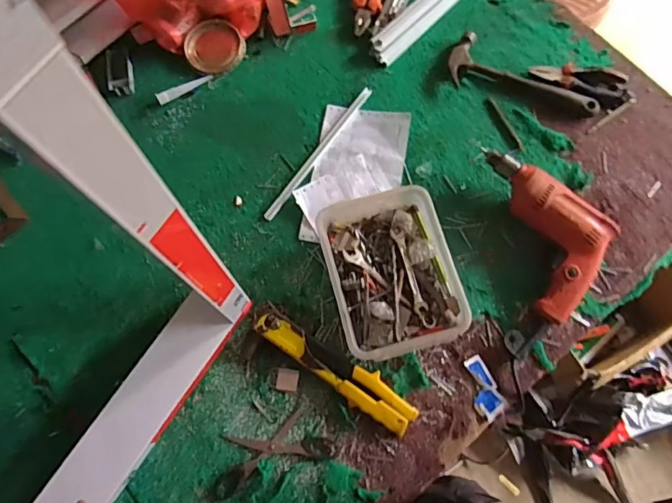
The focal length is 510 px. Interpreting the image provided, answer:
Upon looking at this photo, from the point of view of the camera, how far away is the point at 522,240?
75.3cm

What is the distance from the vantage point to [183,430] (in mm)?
685

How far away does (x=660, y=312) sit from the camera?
3.986 ft

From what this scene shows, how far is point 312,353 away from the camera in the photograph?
69.0 cm

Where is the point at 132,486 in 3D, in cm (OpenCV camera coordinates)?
(-26.5, 30.5, 65.8)

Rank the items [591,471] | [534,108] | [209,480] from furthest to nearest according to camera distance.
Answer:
1. [591,471]
2. [534,108]
3. [209,480]

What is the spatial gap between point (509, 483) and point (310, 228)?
3.023 feet

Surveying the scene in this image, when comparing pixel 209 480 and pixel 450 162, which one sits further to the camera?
pixel 450 162

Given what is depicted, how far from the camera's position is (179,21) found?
2.731 feet

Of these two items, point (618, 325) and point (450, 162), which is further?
point (618, 325)

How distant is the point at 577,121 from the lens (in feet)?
2.66

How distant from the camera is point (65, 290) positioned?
739 millimetres

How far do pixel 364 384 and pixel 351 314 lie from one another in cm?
9.6

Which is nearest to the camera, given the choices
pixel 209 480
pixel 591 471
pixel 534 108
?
pixel 209 480

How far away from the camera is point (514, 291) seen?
0.74 m

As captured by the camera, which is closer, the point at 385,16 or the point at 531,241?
the point at 531,241

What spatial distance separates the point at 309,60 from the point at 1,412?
701 mm

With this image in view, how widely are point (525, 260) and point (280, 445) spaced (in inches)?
17.17

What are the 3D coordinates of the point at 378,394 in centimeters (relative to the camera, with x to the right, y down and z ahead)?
(5.6, 19.1, 67.4)

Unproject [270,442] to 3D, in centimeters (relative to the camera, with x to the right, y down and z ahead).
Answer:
(-8.7, 25.5, 67.5)

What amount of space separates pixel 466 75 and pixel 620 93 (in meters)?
0.25

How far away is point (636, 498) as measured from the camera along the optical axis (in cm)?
124.1

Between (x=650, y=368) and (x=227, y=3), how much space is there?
4.066ft
